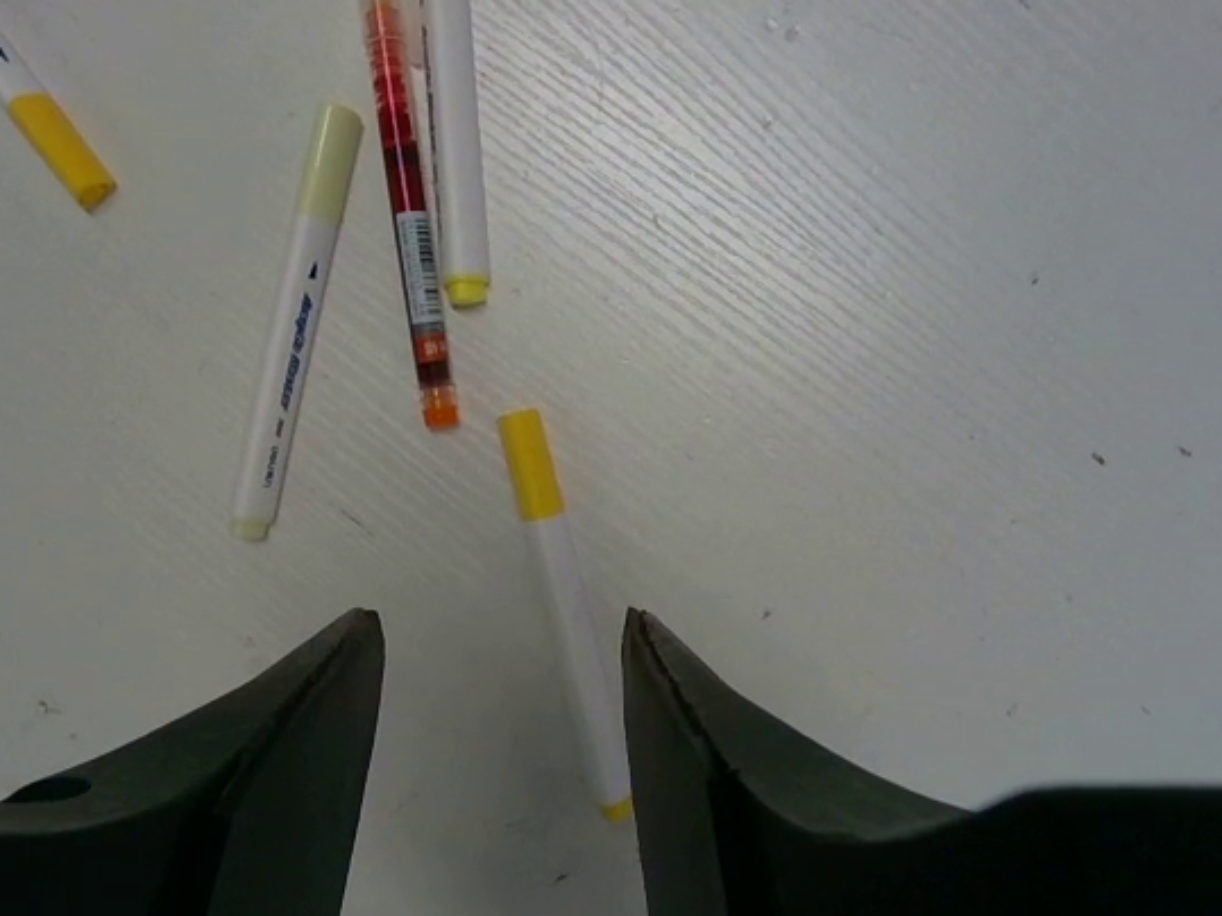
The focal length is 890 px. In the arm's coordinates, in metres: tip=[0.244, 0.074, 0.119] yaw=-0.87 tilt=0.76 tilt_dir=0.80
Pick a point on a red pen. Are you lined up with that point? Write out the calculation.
Red pen: at (425, 304)
Spot straight below the gripper: (550, 542)
Error right in the picture ~ -0.035 m
Error up in the picture ~ 0.066 m
Picture right, in the arm's axes = (cos(yaw), sin(yaw)) = (cos(-0.87), sin(-0.87)) = (0.645, -0.764)
Picture up, in the arm's axes = (-sin(yaw), cos(yaw)) = (0.764, 0.645)
Move = error right * picture right + error up * picture up = -0.035 * (0.645, -0.764) + 0.066 * (0.764, 0.645) = (0.028, 0.069) m
Goal = tip + move = (0.244, 0.074) + (0.028, 0.069) = (0.272, 0.143) m
Distance to move = sqrt(0.028**2 + 0.069**2) = 0.074 m
Lined up (within 0.02 m)? 0.074 >= 0.02, so no
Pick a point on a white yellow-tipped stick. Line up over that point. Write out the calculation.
White yellow-tipped stick: at (524, 440)
Spot straight below the gripper: (550, 542)
Error right in the picture ~ -0.008 m
Error up in the picture ~ 0.029 m
Picture right, in the arm's axes = (cos(yaw), sin(yaw)) = (cos(-0.87), sin(-0.87)) = (0.645, -0.764)
Picture up, in the arm's axes = (-sin(yaw), cos(yaw)) = (0.764, 0.645)
Move = error right * picture right + error up * picture up = -0.008 * (0.645, -0.764) + 0.029 * (0.764, 0.645) = (0.017, 0.025) m
Goal = tip + move = (0.244, 0.074) + (0.017, 0.025) = (0.261, 0.099) m
Distance to move = sqrt(0.017**2 + 0.025**2) = 0.030 m
Lined up before moving (within 0.02 m)? 0.030 >= 0.02, so no
